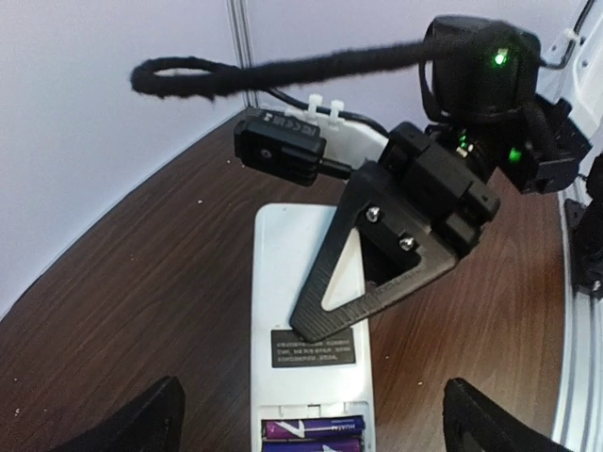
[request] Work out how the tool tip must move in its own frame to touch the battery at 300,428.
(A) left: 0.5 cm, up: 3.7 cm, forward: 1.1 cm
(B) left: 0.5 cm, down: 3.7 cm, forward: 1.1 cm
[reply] (B)
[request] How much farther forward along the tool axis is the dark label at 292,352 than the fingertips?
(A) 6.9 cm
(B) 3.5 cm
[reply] (B)
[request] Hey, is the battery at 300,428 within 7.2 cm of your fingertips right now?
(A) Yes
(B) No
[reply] (A)
